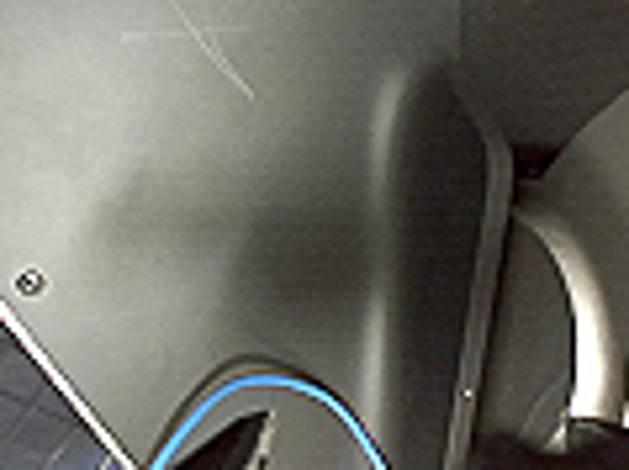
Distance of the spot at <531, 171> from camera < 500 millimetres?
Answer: yes
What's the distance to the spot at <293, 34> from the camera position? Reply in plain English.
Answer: It's about 200 millimetres away.
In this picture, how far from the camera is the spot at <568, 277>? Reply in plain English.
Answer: It's about 159 millimetres away.
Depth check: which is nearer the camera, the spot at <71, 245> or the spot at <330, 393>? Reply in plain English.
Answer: The spot at <71, 245> is closest.
